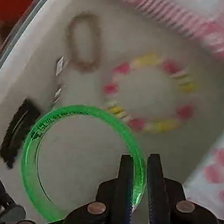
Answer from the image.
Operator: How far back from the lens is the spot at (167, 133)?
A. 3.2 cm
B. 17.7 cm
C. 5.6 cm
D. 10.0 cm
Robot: B. 17.7 cm
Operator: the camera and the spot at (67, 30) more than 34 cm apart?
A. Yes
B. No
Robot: B. No
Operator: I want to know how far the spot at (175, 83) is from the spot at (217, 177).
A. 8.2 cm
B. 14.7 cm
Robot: A. 8.2 cm
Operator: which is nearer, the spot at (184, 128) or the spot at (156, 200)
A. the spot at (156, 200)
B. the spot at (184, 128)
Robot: A. the spot at (156, 200)
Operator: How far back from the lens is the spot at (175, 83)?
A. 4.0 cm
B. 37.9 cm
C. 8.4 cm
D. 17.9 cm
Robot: D. 17.9 cm
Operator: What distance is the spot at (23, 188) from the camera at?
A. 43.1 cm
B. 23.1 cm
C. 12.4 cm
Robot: B. 23.1 cm
